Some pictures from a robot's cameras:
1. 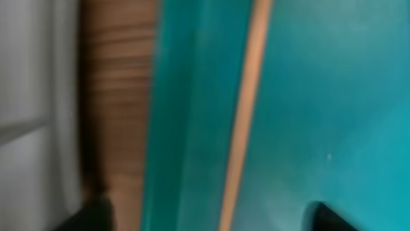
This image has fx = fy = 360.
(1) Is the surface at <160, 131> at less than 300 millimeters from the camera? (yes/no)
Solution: Yes.
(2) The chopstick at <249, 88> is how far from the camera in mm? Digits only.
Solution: 174
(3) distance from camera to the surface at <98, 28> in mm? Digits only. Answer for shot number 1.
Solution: 182
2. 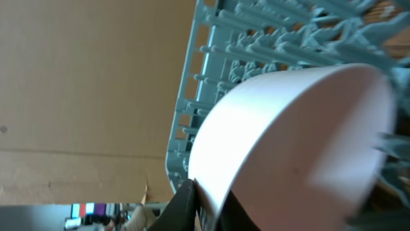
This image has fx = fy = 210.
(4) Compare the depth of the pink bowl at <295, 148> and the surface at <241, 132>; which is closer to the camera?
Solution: surface at <241, 132>
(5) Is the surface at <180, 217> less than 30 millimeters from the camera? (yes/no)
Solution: No.
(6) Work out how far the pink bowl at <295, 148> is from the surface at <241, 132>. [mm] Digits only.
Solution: 81
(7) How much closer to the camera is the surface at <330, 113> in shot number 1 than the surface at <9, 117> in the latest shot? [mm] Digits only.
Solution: 263
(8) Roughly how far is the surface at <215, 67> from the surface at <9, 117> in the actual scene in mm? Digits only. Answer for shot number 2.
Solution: 447
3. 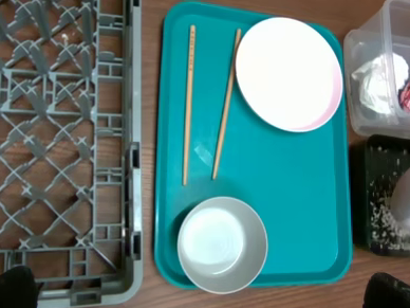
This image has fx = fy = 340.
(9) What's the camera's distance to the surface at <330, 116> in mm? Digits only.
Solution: 543
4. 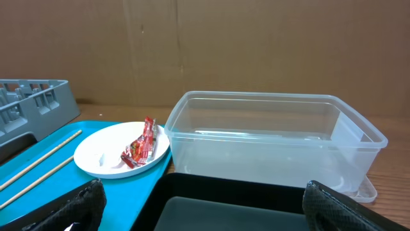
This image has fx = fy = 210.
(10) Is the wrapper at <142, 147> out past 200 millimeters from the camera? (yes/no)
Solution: Yes.
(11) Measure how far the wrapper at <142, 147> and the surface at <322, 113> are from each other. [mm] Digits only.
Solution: 379
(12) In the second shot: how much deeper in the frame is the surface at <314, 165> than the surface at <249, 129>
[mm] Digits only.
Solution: 73
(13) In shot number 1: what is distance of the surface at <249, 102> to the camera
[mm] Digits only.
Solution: 176
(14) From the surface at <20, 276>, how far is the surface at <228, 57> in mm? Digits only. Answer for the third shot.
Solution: 490
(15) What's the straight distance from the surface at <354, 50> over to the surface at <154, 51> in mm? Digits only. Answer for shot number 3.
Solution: 332
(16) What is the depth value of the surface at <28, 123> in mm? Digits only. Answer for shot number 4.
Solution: 459
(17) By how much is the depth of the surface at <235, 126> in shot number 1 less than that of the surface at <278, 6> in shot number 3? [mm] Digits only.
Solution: 404
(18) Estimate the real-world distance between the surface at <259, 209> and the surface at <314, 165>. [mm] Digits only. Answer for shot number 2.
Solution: 50
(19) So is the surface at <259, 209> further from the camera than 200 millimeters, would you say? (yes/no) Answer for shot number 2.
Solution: No.
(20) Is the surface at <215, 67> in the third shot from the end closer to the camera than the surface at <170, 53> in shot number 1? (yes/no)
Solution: No.
